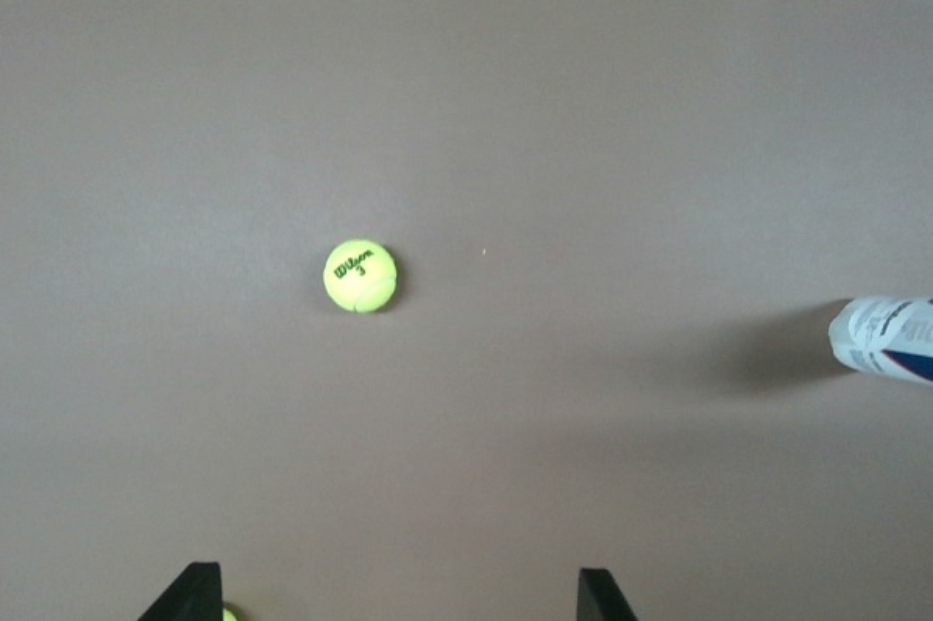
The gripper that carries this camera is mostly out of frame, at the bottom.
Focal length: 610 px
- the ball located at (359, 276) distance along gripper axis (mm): 404
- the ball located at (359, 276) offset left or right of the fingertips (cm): 6.3 left
